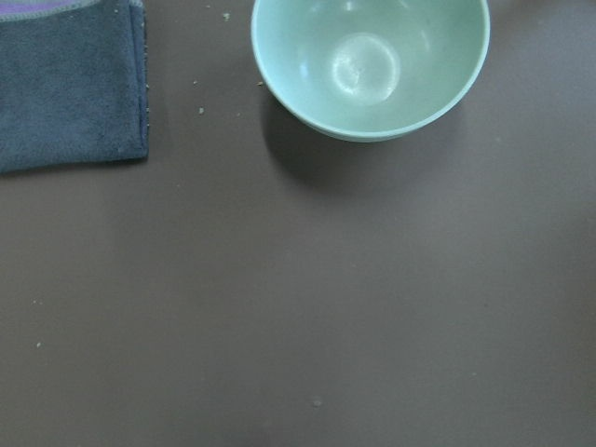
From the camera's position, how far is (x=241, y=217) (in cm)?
29.3

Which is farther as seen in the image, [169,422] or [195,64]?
[195,64]

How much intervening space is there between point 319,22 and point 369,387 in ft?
0.797

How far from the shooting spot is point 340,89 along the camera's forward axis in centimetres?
29.2

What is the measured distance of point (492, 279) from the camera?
10.95 inches

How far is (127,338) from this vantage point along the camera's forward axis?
287 millimetres

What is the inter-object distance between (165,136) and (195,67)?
0.054 metres

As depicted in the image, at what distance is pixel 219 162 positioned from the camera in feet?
0.979

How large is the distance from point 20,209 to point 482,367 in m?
0.330

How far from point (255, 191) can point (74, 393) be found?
180mm

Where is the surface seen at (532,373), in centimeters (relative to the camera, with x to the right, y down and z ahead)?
(14.6, 9.5, 26.9)

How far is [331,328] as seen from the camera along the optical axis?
0.919ft

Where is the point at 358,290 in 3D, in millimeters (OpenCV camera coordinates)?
(39, 45, 282)

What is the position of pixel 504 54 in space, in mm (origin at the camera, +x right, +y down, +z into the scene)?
(142, -116, 297)

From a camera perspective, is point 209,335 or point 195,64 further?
point 195,64

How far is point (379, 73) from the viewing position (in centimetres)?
29.3

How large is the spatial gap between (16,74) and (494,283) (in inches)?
14.17

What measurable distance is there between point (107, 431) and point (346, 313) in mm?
174

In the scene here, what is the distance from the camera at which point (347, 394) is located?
274mm

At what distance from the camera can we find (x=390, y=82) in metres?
0.291
